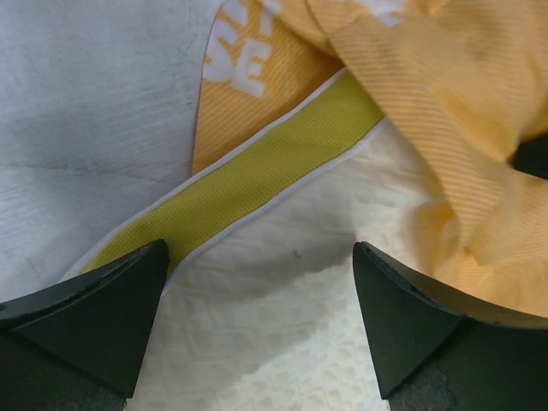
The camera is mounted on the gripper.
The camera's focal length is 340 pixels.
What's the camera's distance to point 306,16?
around 5.7 inches
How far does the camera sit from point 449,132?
around 5.7 inches
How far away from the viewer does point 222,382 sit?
around 6.6 inches
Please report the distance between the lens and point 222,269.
around 6.0 inches
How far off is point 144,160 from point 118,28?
around 2.1 inches
